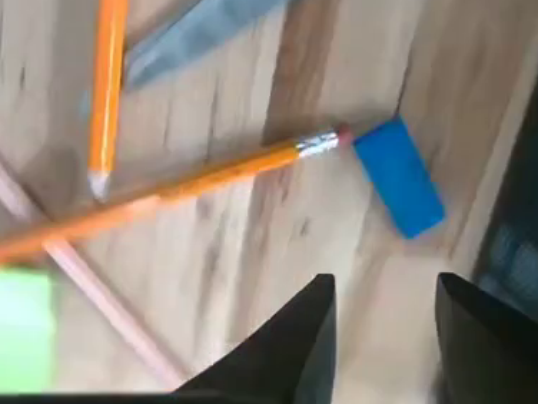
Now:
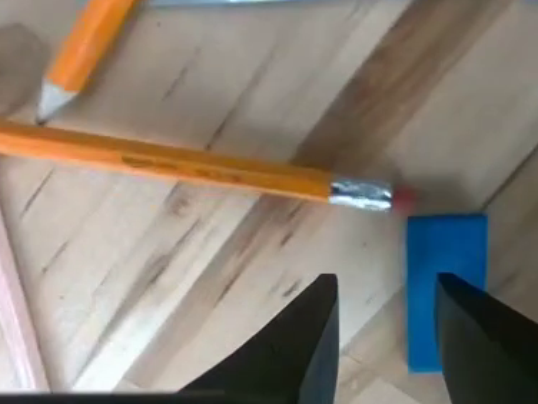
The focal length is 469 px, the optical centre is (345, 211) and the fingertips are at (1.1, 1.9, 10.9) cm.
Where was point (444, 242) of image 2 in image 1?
[383, 147]
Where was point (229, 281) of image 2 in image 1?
[261, 243]
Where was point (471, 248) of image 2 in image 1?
[402, 145]
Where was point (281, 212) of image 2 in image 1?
[273, 179]
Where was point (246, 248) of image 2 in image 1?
[263, 215]
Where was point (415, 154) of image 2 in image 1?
[337, 100]
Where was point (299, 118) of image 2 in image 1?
[254, 116]
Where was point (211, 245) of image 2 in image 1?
[239, 224]
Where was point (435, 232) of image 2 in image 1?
[375, 144]
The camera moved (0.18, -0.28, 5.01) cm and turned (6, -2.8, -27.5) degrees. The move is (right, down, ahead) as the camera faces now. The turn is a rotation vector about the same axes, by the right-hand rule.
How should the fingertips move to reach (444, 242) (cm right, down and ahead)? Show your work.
Same point in image 1: (383, 147)
Lens distortion: small
With the camera's turn undone = (383, 147) rotated by (-6, 2.8, 27.5) degrees = (419, 225)
Shift in x = 419 - 444 = -25 px
Pixels from centre = 419 - 345 = 74 px
Depth = (focal length · move right - pixels from centre · move ahead) / shift = (469 · 0.18 - 74 · 5.01) / (-25) = (84.42 - 370.74) / (-25) = -286.32 / (-25) = 11.5 cm
Right of the camera = (x - centre x) · depth / focal length = (444 - 345) · 11.5 / 469 = 2.4 cm
Down from the camera = (y - centre y) · depth / focal length = (242 - 211) · 11.5 / 469 = 0.8 cm
Offset = (right, down, depth) - fingertips = (2.4, 0.8, 11.5) - (1.1, 1.9, 10.9) = (1.3, -1.1, 0.6) cm
Between the fingers? maybe
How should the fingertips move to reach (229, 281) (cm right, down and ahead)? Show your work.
Same point in image 1: (261, 243)
Lens distortion: small
With the camera's turn undone = (261, 243) rotated by (-6, 2.8, 27.5) degrees = (266, 253)
Shift in x = 266 - 229 = 37 px
Pixels from centre = 266 - 345 = -79 px
Depth = (focal length · move right - pixels from centre · move ahead) / shift = (469 · 0.18 - (-79) · 5.01) / 37 = (84.42 - (-395.79)) / 37 = 480.21 / 37 = 13.0 cm
Right of the camera = (x - centre x) · depth / focal length = (229 - 345) · 13.0 / 469 = -3.2 cm
Down from the camera = (y - centre y) · depth / focal length = (281 - 211) · 13.0 / 469 = 1.9 cm
Offset = (right, down, depth) - fingertips = (-3.2, 1.9, 13.0) - (1.1, 1.9, 10.9) = (-4.3, 0.0, 2.1) cm
Between the fingers? no
